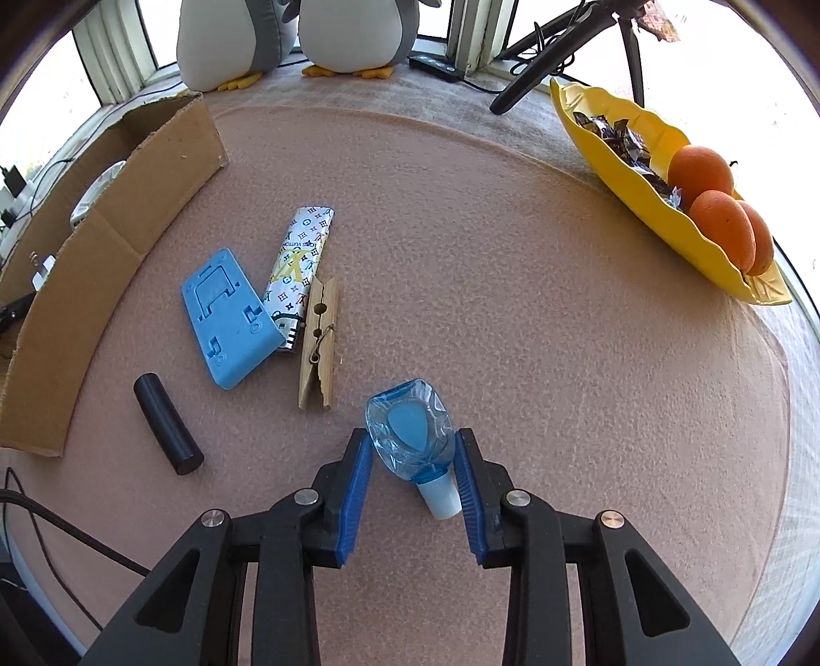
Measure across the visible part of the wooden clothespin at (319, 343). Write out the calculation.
Real size ≈ 1.3 cm
Opposite edges: (302, 342), (334, 344)
Apparent size = sqrt((334 - 302)^2 + (344 - 342)^2) = 32 px
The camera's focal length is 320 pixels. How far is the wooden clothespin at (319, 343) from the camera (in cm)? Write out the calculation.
Depth = focal length * real size / apparent size = 320 * 1.3 / 32 = 13.0 cm
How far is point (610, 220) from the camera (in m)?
0.180
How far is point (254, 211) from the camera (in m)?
0.162
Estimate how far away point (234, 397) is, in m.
0.129
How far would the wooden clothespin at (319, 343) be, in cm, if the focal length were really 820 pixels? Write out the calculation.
Depth = focal length * real size / apparent size = 820 * 1.3 / 32 = 33.3 cm
